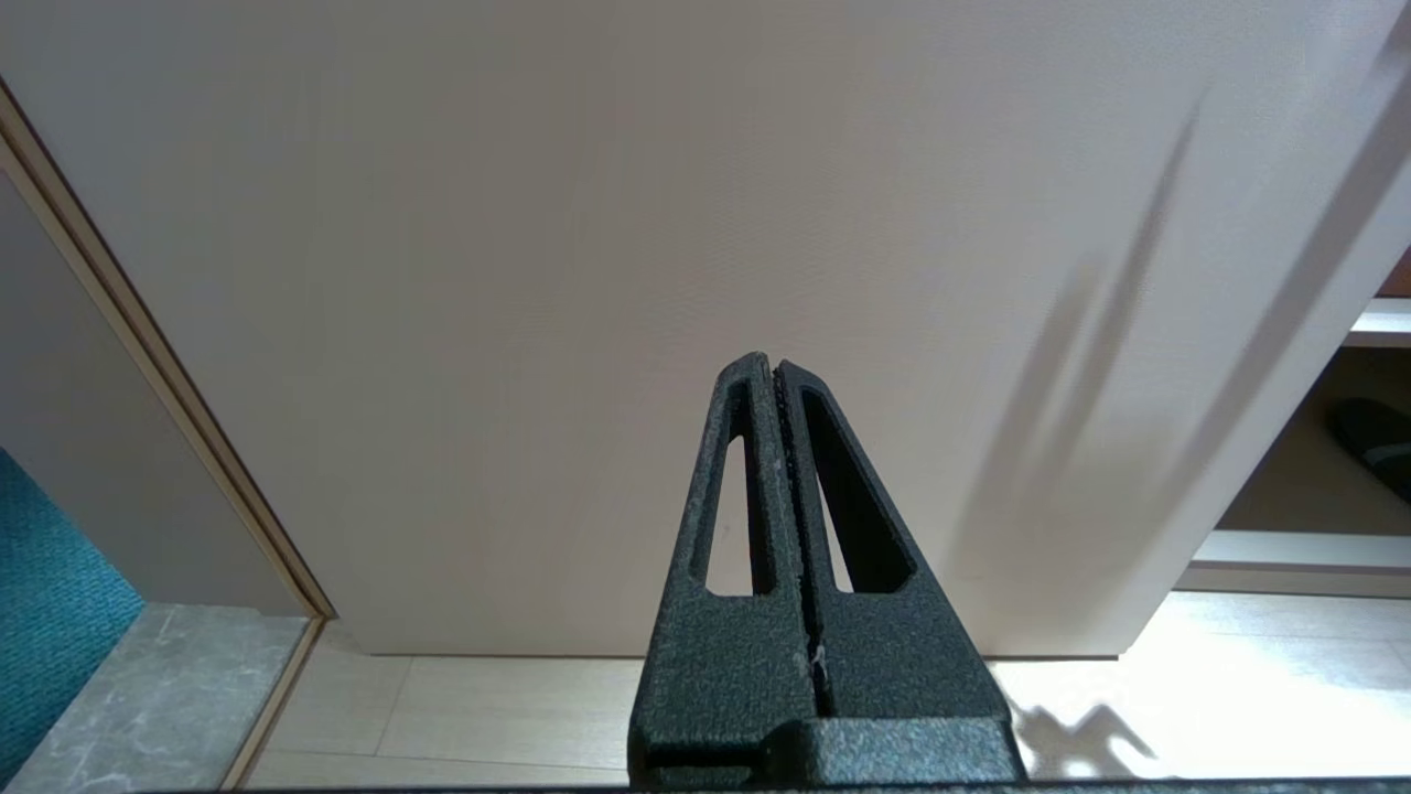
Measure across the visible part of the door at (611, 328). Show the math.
Actual span ≈ 94.4 cm
Opposite edges: (162, 328), (1346, 328)
Apparent span = 1346 - 162 = 1184 px
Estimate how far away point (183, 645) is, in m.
0.953
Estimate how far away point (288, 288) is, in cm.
56.7
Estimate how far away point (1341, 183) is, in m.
0.467
